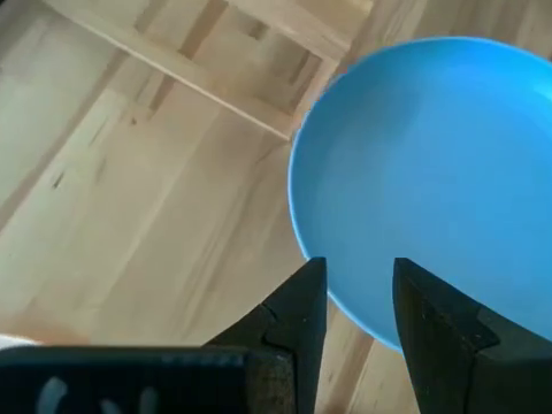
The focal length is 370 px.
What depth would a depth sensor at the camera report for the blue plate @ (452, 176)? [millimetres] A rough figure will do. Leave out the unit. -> 237
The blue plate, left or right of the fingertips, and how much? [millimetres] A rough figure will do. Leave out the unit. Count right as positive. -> 67
